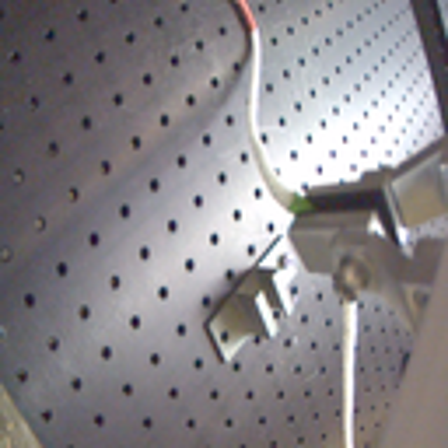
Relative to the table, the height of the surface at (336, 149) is 0.0 centimeters.
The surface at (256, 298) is 2.8 centimeters above the table.
